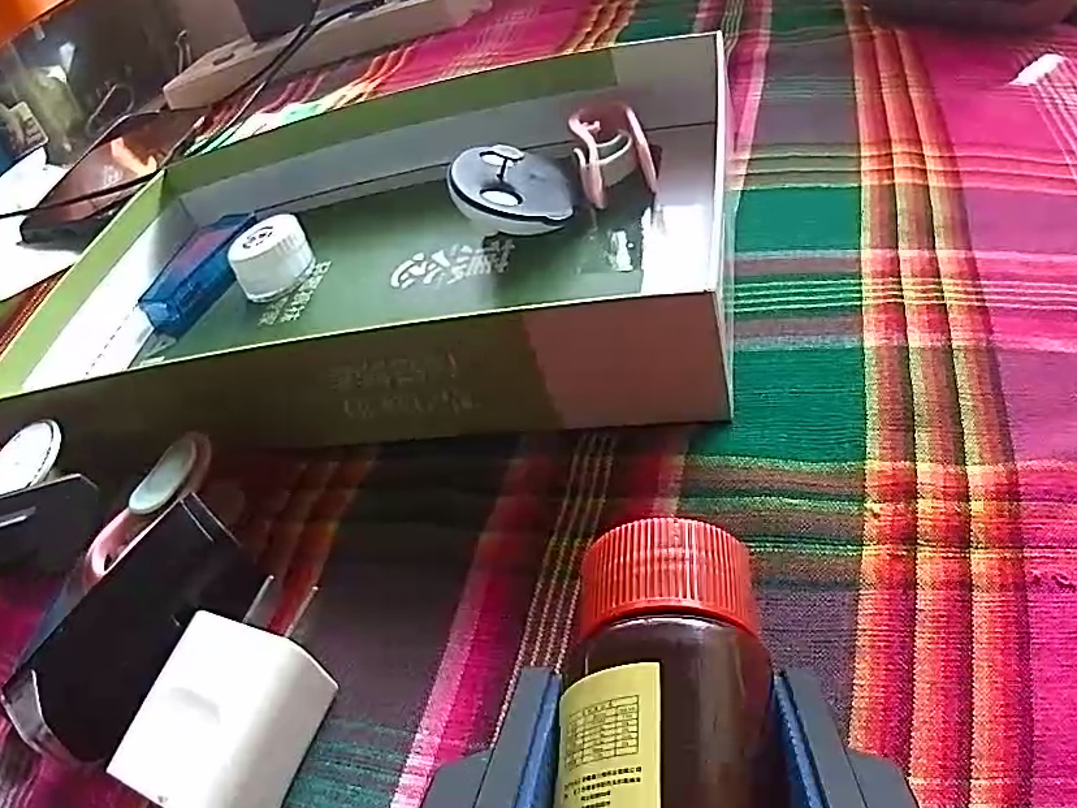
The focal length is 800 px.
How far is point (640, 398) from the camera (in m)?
0.169
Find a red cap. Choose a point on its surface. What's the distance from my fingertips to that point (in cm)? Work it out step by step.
Where the fingertips would meet: pixel (664, 710), depth ≈ 12.9 cm
Red cap: pixel (645, 565), depth ≈ 11.4 cm
Forward = object depth - fingertip depth = 11.4 - 12.9 = -1.5 cm
Right of the fingertips ≈ -0.3 cm
Down from the fingertips ≈ -2.6 cm
Total distance = √(forward² + right² + down²) = √((-1.5)² + (-0.3)² + (-2.6)²) = 3.0 cm
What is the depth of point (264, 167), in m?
0.280
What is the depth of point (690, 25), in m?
0.353
